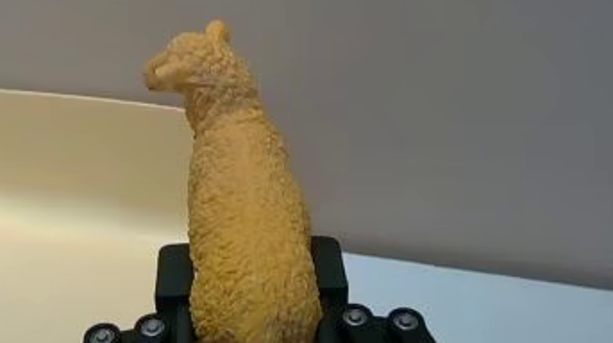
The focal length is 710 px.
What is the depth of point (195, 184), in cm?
17.3
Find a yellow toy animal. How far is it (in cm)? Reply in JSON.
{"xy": [256, 311], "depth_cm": 15.1}
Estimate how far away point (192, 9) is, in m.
0.33
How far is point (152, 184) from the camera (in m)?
0.38
